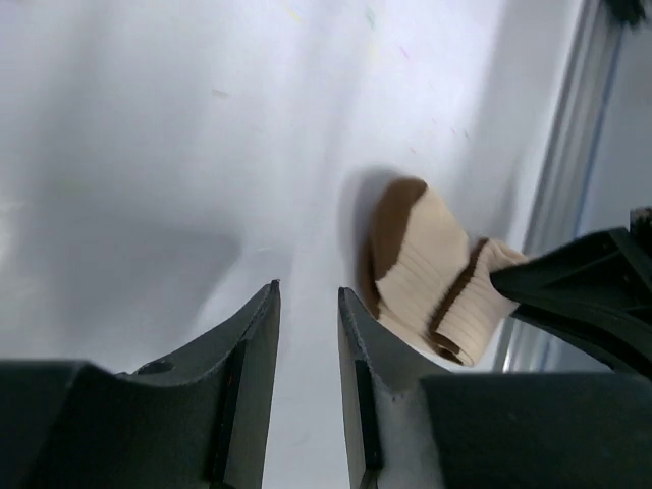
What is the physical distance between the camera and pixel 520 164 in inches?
12.78

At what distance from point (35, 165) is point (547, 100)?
0.368 metres

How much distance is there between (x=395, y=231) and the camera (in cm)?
23.3

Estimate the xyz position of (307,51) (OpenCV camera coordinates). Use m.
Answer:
(-0.009, -0.099, 0.201)

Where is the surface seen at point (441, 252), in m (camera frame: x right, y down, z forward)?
(0.077, 0.003, 0.264)

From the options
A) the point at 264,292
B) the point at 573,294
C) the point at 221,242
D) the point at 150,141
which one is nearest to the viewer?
the point at 264,292

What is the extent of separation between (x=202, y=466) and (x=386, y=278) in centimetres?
18.0

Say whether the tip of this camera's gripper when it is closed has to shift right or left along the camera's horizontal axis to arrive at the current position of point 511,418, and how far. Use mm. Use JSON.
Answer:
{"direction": "right", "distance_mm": 21}

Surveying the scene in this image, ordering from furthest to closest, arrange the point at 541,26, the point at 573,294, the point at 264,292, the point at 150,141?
the point at 541,26
the point at 573,294
the point at 150,141
the point at 264,292

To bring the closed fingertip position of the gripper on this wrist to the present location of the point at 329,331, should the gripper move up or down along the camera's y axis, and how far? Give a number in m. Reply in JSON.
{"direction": "down", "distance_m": 0.031}

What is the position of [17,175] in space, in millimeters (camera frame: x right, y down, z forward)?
(-109, -25, 139)

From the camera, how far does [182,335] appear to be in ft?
0.589

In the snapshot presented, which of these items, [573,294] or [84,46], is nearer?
[84,46]

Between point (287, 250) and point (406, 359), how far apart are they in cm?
13.2

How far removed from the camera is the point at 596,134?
392mm

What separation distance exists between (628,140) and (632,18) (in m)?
0.120

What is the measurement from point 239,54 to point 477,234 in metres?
0.211

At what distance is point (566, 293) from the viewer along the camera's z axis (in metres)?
0.236

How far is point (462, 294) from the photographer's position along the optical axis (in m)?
0.262

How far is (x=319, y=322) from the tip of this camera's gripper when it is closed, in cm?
7.8

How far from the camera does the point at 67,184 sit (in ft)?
0.487

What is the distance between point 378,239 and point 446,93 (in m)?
0.114

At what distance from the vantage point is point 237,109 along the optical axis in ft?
0.602

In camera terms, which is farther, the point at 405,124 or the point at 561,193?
the point at 561,193

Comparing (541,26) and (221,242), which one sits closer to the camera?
(221,242)

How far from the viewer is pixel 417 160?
255 millimetres

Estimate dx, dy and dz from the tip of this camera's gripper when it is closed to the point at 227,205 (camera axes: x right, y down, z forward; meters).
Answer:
(-0.039, -0.037, 0.036)
